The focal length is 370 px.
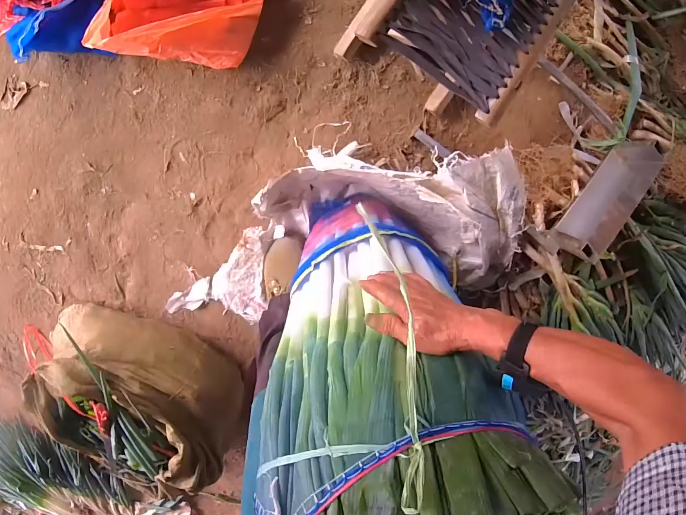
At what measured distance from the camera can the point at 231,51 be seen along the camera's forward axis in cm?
58.9

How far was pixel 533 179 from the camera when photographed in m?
0.702

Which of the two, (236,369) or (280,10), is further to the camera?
(236,369)

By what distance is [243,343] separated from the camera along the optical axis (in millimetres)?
958

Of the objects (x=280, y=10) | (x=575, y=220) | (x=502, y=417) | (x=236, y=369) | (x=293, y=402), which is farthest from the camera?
(x=236, y=369)

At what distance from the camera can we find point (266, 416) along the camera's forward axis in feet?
1.473

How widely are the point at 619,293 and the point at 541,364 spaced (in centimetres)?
83.3

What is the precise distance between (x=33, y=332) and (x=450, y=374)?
122.7cm

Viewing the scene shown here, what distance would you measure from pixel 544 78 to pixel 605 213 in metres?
0.349

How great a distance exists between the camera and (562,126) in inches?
29.87

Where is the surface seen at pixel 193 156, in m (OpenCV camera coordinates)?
(-0.323, -0.227, 0.731)

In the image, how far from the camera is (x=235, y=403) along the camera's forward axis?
98.4cm

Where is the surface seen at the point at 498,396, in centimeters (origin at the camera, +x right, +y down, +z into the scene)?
(18.8, 16.3, 38.6)

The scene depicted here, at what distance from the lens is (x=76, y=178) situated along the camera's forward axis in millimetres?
684

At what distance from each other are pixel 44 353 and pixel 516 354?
135.3 cm

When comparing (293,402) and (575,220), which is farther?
(575,220)

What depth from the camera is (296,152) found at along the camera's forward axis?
750 millimetres

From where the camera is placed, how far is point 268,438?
0.413 m

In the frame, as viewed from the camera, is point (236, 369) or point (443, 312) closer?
point (443, 312)

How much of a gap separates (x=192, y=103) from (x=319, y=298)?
1.588ft

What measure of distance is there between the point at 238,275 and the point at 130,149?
1.317ft

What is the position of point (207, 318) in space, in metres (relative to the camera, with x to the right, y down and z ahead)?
(-0.363, 0.158, 0.923)

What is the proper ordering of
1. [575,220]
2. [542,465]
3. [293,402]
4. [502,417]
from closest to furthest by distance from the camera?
[542,465], [502,417], [293,402], [575,220]
